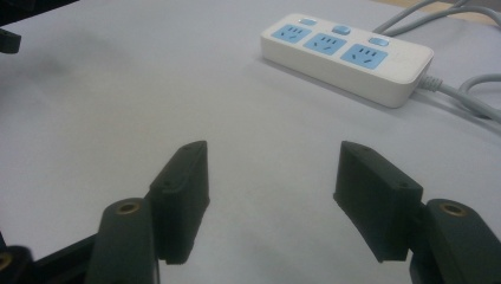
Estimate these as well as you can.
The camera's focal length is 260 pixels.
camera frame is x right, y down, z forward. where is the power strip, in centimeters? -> (11.2, -7.1, 23.4)
